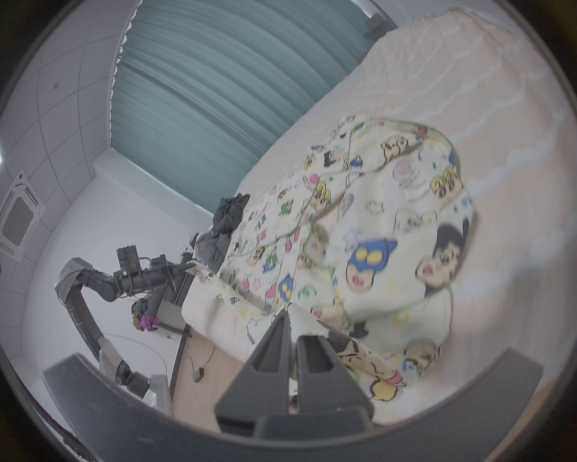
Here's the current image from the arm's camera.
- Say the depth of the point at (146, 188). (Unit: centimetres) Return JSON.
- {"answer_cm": 199.5}
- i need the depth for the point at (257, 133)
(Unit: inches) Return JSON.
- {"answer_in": 60.5}
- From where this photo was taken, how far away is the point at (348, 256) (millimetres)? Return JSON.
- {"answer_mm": 143}
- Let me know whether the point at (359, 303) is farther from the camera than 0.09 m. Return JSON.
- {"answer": true}
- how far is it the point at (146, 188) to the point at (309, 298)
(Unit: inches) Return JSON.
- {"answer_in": 122.4}
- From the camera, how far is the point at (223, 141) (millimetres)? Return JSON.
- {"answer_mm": 1617}
